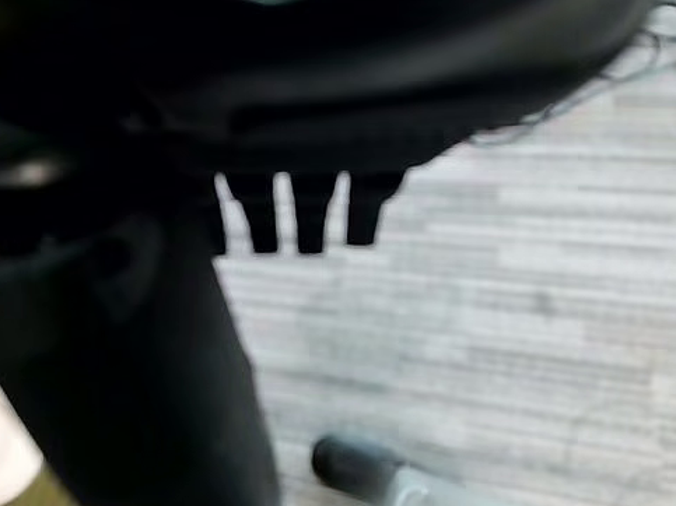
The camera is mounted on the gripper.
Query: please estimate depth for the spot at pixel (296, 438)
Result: about 55.8 cm
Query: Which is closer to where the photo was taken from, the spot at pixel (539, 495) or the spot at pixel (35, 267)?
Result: the spot at pixel (35, 267)
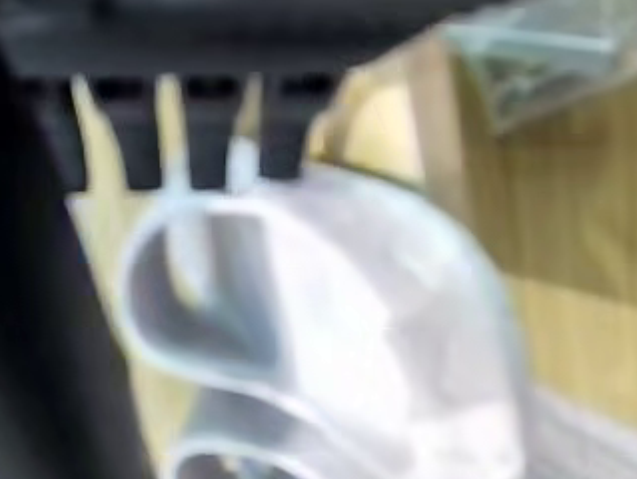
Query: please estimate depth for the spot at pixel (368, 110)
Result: about 16.8 cm
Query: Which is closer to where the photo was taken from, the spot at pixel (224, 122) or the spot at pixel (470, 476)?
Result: the spot at pixel (224, 122)
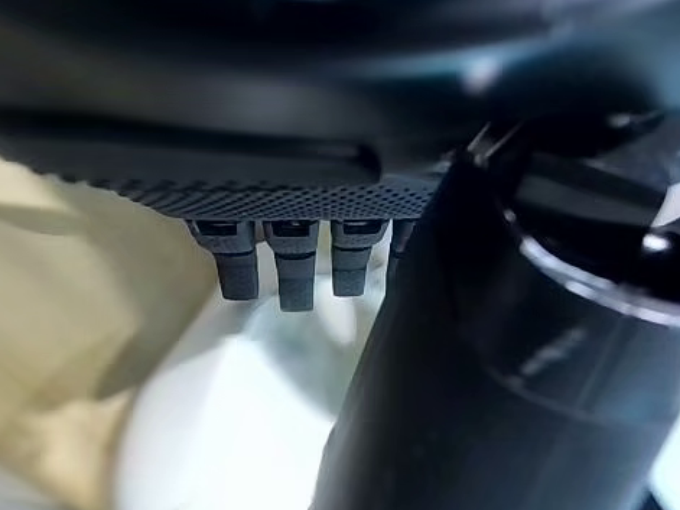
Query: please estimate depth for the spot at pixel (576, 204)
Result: about 5.6 cm
